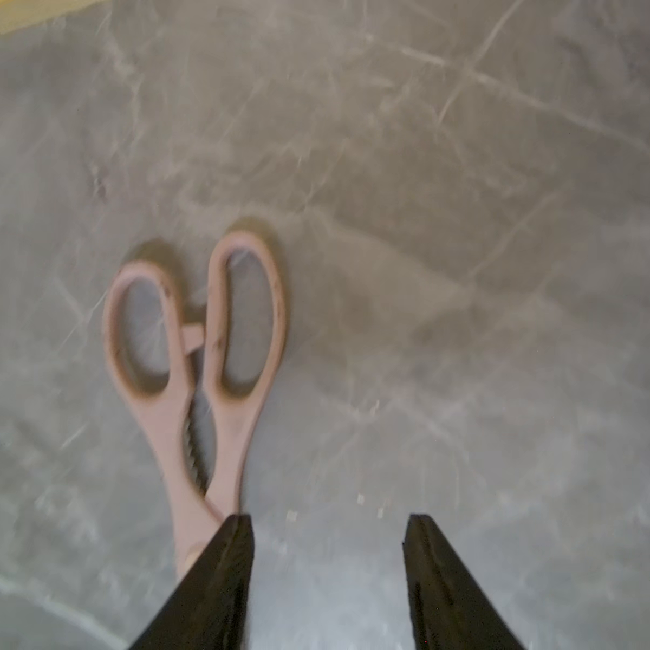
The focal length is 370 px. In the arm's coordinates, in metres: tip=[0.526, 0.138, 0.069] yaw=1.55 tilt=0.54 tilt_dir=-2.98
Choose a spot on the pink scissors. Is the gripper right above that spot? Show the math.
Pink scissors: pixel (161, 409)
Spot straight below the gripper: (339, 468)
Offset right in the picture ≈ -0.078 m
Offset up in the picture ≈ 0.020 m
Picture right, in the arm's axes = (cos(yaw), sin(yaw)) = (cos(1.55), sin(1.55)) = (0.021, 1.000)
Picture up, in the arm's axes = (-sin(yaw), cos(yaw)) = (-1.000, 0.021)
Move = offset right · picture right + offset up · picture up = -0.078 · (0.021, 1.000) + 0.020 · (-1.000, 0.021) = (-0.022, -0.078) m
Goal = tip + move = (0.526, 0.138) + (-0.022, -0.078) = (0.504, 0.060) m
Distance to move = √((-0.022)² + (-0.078)²) = 0.081 m
Lined up (within 0.02 m)? 0.081 ≥ 0.02, so no
